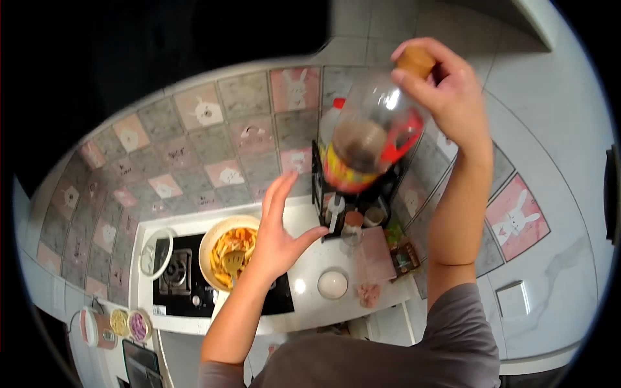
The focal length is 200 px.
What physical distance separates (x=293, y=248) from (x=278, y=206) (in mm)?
64

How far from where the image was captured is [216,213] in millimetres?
899

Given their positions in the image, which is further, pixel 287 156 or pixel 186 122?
pixel 287 156

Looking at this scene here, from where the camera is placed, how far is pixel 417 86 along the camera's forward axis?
0.143 metres

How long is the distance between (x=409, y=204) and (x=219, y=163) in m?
0.724

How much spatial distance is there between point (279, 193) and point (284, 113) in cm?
40.2

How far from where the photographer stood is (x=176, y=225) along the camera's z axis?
835 mm

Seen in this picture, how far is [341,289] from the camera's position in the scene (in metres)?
0.680

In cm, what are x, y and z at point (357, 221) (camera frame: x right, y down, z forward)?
(17.2, 11.3, 82.0)

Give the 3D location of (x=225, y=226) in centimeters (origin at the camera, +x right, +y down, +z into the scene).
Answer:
(-37.4, 13.1, 74.7)

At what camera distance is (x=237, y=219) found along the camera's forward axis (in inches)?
30.03

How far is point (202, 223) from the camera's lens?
2.918 feet

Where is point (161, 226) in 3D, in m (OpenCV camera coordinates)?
(-0.845, 0.172, 0.825)

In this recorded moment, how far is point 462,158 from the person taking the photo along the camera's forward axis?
182mm

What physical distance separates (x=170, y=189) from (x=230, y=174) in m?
0.304

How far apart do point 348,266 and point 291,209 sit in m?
0.377

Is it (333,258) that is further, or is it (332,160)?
(333,258)

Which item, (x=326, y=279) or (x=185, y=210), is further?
(x=185, y=210)

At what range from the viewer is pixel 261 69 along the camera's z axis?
0.445 m

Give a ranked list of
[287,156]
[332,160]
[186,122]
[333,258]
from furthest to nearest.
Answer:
[333,258]
[287,156]
[186,122]
[332,160]

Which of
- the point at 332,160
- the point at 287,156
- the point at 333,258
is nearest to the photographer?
the point at 332,160

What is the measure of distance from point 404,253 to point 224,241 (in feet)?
2.384

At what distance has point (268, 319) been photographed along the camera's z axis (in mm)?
643
